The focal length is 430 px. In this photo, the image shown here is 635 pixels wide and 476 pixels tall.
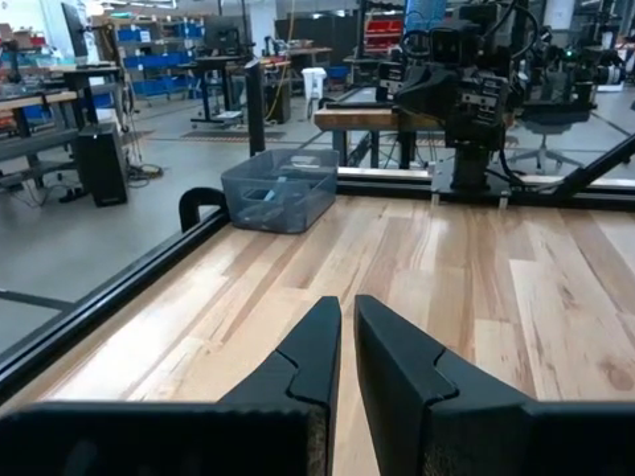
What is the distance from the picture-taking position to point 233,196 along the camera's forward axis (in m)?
0.644

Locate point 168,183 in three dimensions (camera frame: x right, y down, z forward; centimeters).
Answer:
(-140.5, -51.7, 402.0)

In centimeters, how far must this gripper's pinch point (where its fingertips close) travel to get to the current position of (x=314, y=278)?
40.4

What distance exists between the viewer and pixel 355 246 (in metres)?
0.590

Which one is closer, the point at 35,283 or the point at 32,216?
the point at 35,283

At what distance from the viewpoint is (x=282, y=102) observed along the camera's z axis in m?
5.560

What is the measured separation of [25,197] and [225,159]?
191.5 cm

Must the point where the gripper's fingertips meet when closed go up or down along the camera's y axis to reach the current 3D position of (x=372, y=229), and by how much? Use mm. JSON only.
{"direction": "up", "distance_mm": 33}

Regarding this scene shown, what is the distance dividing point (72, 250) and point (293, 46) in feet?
12.548

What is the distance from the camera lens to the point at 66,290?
2.275m

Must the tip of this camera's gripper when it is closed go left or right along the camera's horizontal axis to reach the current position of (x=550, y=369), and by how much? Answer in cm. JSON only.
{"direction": "right", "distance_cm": 18.6}

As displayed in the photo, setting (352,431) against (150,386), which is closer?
(352,431)

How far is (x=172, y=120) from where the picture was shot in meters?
6.029

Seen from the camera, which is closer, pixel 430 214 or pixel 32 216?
pixel 430 214

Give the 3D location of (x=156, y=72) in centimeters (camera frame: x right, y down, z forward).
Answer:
(-220.8, -227.8, 583.9)

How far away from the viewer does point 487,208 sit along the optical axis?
27.69 inches

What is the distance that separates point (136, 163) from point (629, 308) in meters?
4.460

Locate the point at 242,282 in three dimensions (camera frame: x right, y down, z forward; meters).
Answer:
(-0.089, 0.053, 0.508)

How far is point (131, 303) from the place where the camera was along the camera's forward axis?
472 millimetres

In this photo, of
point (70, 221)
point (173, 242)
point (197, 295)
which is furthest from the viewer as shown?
point (70, 221)

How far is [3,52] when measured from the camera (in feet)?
11.761

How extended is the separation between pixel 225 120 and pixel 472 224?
18.877 ft

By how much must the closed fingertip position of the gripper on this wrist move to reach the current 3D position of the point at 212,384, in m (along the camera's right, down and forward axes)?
(-0.096, 0.102, 0.244)

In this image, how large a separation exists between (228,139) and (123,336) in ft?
17.038

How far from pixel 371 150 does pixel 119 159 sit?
6.851 feet

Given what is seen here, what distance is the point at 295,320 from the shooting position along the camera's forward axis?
17.14 inches

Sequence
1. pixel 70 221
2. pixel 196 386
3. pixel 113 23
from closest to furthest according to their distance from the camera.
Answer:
pixel 196 386 → pixel 70 221 → pixel 113 23
